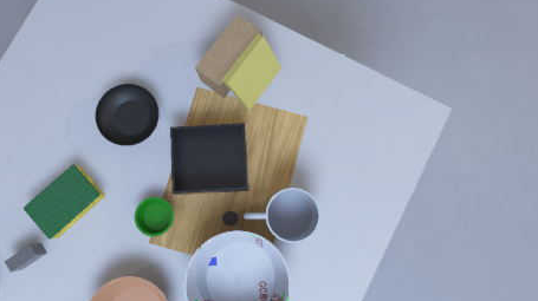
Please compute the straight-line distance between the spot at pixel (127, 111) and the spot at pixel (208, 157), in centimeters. 17.3
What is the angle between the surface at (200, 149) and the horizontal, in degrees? 0
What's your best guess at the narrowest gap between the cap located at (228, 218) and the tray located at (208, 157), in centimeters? 3.4
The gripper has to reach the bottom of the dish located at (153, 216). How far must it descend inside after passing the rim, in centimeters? 2.5
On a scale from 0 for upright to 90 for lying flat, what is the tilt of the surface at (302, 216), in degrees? 90
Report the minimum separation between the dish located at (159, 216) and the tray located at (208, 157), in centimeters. 1.7
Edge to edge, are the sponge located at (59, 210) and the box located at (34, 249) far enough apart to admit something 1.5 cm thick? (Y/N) Y
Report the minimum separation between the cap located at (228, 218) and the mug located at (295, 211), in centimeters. 1.8
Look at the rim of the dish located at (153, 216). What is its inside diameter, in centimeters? 5.9
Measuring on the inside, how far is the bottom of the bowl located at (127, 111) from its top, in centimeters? 2.7
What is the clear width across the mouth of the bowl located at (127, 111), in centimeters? 11.0
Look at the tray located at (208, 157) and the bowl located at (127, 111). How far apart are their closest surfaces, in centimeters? 2.9
